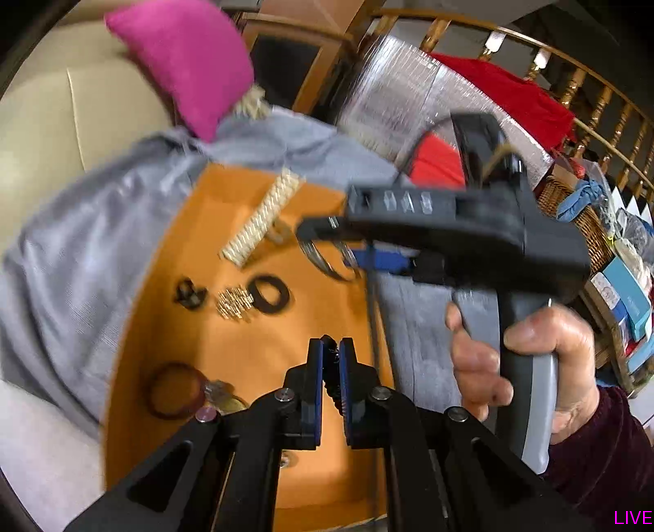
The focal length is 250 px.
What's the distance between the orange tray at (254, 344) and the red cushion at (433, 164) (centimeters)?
99.6
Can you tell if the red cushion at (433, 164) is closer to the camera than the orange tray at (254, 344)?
No.
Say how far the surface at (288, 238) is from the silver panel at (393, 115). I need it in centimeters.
93.8
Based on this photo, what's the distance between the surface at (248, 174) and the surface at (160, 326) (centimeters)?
21.6
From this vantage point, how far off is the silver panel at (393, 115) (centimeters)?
88.8
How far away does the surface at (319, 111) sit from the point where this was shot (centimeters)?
88.4
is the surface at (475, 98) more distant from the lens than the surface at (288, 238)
Yes.
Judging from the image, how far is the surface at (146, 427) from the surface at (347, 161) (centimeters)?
67.3
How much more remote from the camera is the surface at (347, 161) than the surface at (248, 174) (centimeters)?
31.7
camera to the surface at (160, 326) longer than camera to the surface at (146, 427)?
Yes.
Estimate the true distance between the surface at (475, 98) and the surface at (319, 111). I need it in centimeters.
69.8
